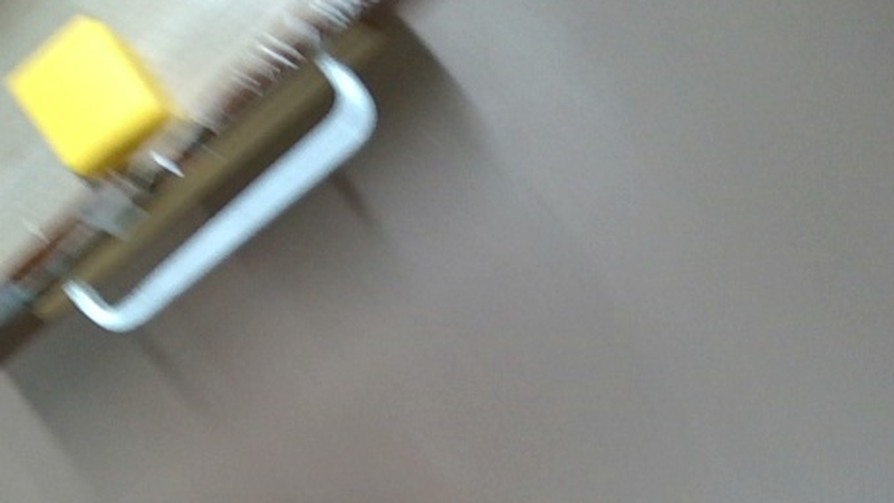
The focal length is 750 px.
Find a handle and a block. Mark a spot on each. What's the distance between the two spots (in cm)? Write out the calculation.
Handle: at (231, 227), depth ~ 34.3 cm
Block: at (91, 95), depth ~ 32.4 cm
Offset across the image ~ 8.1 cm
Depth offset = 34.3 - 32.4 = 1.9 cm
Distance = sqrt(offset across the image**2 + depth offset**2) = sqrt(8.1**2 + 1.9**2) = 8.3 cm
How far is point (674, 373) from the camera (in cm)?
45.1
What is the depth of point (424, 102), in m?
0.46
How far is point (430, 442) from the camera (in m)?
0.47
